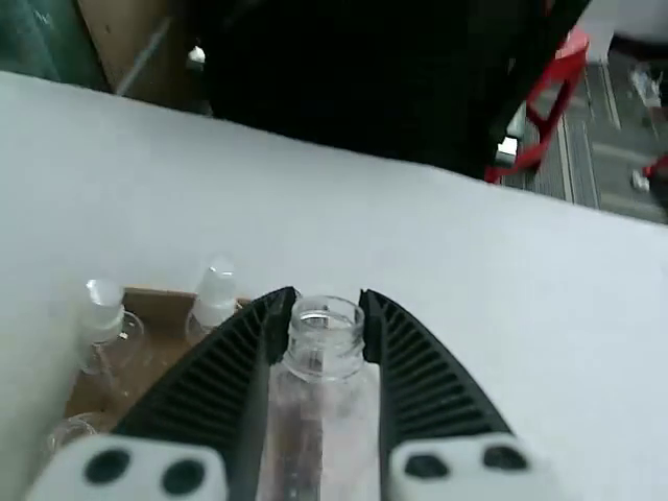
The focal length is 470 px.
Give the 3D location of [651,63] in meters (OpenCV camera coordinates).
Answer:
(1.352, -0.831, 2.078)

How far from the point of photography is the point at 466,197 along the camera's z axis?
19.27 inches

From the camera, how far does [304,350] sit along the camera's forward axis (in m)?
0.135

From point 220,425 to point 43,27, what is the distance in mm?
1142

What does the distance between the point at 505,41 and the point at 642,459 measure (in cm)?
44.8

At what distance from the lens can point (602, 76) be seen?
198.5cm

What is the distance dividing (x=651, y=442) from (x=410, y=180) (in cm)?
31.0

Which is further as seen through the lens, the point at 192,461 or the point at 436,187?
the point at 436,187

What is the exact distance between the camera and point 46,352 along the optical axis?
355 millimetres

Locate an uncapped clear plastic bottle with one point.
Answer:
[325,336]

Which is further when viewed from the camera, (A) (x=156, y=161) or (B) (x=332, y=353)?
(A) (x=156, y=161)

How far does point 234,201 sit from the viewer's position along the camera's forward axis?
45.0 centimetres

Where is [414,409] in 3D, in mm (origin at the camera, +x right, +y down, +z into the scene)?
(14, 31, 93)

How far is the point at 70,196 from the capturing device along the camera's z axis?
432mm

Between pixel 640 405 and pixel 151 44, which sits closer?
pixel 640 405

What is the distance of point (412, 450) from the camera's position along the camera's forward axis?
0.079 metres

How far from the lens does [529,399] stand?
38.3 centimetres

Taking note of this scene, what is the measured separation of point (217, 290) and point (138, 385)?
0.135 metres
